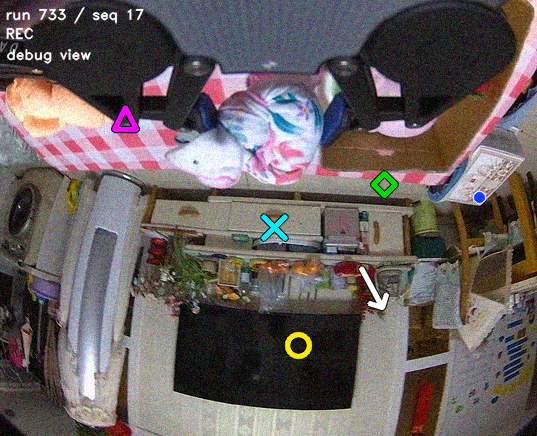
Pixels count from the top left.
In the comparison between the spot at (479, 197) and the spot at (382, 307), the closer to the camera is the spot at (479, 197).
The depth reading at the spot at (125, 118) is 8.3 centimetres.
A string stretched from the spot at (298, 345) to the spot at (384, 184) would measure 108.5 centimetres.
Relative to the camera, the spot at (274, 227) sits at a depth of 137.3 centimetres.
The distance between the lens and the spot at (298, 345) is 131.8 centimetres.
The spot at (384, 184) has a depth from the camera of 131.5 centimetres.
